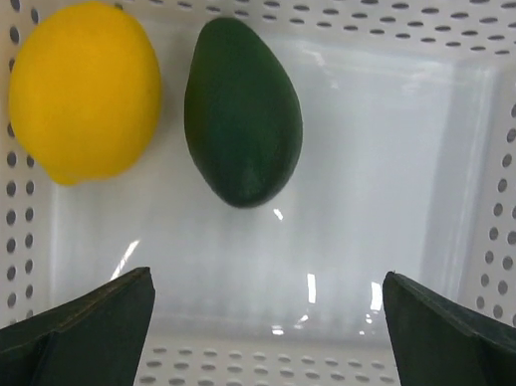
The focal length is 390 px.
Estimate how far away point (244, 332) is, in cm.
25.5
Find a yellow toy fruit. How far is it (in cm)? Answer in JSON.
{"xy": [86, 88], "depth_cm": 16.6}
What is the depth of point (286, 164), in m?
0.187
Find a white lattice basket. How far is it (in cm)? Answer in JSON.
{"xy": [446, 101], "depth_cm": 24.2}
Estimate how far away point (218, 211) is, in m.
0.242
